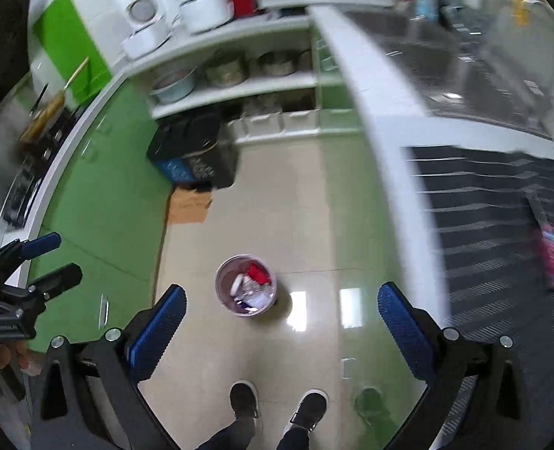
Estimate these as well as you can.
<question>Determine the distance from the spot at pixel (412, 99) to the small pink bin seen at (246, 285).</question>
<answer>0.822 meters.</answer>
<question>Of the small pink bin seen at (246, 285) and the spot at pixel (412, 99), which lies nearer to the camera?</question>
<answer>The spot at pixel (412, 99).</answer>
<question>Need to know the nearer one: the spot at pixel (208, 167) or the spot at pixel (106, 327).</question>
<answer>The spot at pixel (106, 327).</answer>
